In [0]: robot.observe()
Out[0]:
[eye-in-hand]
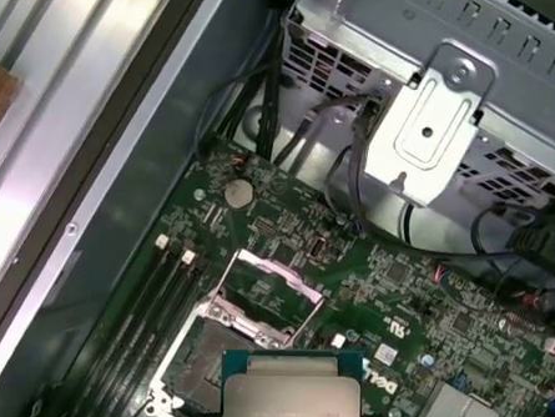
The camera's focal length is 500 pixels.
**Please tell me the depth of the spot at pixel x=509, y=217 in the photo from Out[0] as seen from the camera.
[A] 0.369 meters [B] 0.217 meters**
[A]

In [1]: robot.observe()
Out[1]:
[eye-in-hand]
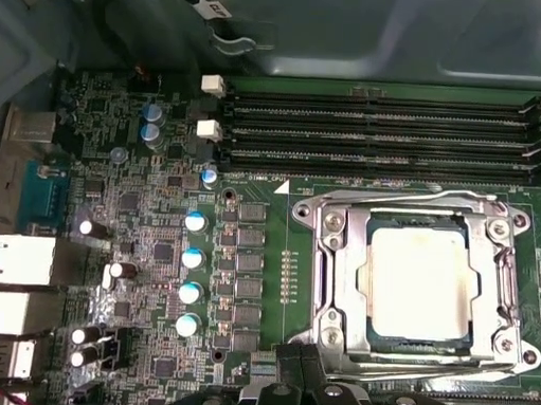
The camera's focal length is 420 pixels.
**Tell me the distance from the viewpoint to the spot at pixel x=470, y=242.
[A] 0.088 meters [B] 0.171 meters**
[B]

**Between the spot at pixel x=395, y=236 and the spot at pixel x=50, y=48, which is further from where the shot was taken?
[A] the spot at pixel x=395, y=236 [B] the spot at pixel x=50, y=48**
[A]

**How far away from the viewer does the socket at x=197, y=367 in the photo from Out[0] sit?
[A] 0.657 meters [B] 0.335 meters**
[B]

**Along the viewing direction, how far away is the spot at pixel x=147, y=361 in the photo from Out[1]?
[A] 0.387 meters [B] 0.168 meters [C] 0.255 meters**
[B]

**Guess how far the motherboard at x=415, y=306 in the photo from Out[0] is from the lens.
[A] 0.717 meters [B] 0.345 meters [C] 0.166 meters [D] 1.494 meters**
[B]

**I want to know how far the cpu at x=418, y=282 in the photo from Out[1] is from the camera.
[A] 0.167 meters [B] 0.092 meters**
[A]

